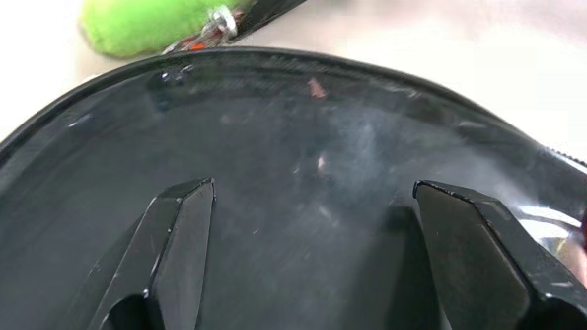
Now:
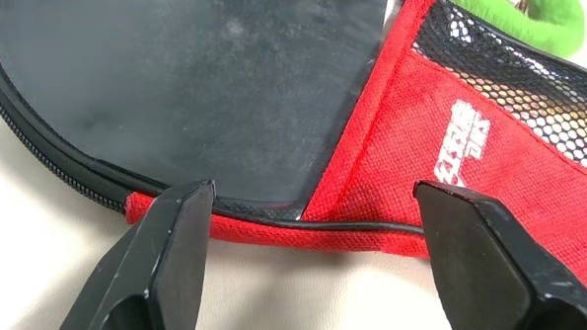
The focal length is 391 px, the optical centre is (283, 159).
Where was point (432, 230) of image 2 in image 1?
on the gripper
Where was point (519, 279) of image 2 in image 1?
on the gripper
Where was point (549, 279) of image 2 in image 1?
on the gripper
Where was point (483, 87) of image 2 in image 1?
out of view
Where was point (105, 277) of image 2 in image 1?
on the gripper
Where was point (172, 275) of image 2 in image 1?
on the gripper
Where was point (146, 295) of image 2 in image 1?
on the gripper
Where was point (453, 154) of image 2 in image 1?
out of view
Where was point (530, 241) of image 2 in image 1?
on the gripper
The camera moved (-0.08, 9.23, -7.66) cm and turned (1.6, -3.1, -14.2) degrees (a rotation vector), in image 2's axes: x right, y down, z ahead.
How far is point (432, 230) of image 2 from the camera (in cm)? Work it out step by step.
In image 1: it moves with the camera, so can't triangulate
Depth by eye ≈ 9.6 cm
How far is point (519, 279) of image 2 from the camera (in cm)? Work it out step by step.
In image 1: it moves with the camera, so can't triangulate
Depth by eye ≈ 6.3 cm
